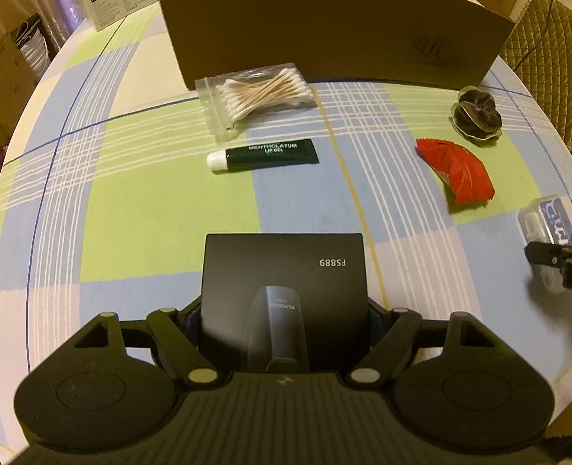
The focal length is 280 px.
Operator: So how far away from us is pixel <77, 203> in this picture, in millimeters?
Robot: Approx. 192 mm
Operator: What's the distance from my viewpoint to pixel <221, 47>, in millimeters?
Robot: Approx. 194 mm
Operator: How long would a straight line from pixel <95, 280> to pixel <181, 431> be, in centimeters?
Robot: Approx. 17.5 cm
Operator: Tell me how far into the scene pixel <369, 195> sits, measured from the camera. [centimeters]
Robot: Approx. 19.5 cm
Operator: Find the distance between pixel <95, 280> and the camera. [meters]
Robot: Approx. 0.167 m
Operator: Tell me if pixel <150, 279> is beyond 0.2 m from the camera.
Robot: No
